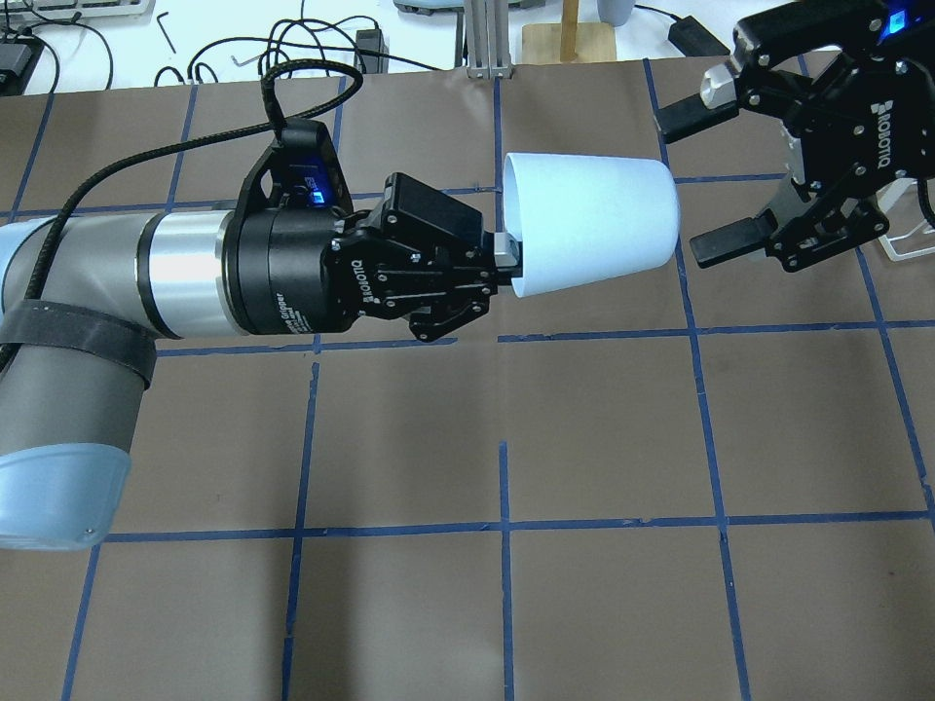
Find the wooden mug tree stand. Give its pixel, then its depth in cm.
(571, 40), 114.6 cm
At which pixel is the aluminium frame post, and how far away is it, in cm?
(488, 21), 97.3 cm
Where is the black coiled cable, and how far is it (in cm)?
(289, 33), 122.0 cm
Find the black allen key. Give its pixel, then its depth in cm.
(162, 27), 128.1 cm
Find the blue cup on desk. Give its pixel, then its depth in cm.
(614, 13), 117.9 cm
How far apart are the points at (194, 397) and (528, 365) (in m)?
0.430
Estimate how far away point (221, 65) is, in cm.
122.0
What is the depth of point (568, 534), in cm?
77.6
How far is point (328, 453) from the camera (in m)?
0.833
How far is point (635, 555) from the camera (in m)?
0.767
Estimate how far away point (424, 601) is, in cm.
75.7
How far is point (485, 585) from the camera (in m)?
0.761
